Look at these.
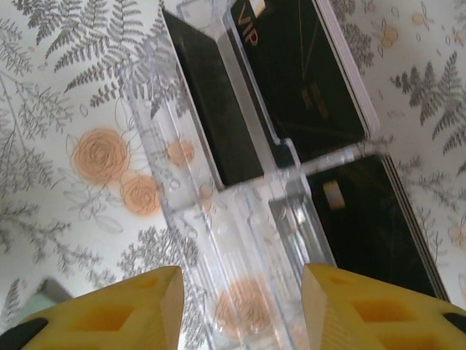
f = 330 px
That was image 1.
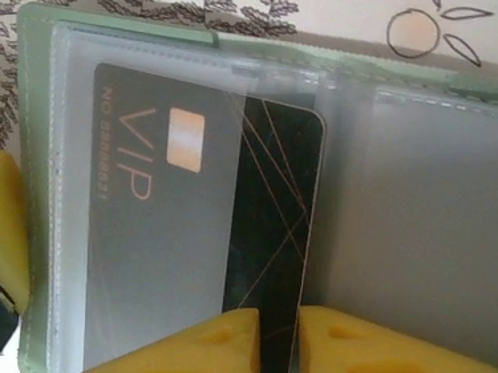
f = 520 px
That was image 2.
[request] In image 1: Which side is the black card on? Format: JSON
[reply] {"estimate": "right"}
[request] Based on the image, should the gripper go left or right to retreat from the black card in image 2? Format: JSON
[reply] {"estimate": "right"}
